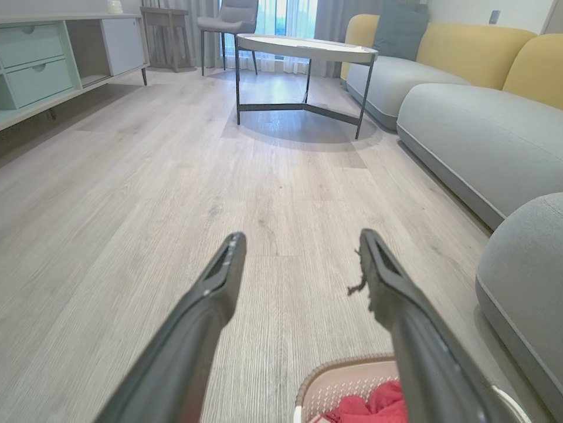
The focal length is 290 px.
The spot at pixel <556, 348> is 163 millimetres above the floor.
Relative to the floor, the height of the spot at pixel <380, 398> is 81 millimetres.
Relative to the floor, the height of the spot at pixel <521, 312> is 154 millimetres.
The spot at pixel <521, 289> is 186 millimetres above the floor.
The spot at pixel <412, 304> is 512 millimetres above the floor.
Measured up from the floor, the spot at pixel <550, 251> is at 276 millimetres.
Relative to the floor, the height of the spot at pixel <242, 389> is 0 millimetres.
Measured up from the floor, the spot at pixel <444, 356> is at 515 millimetres.
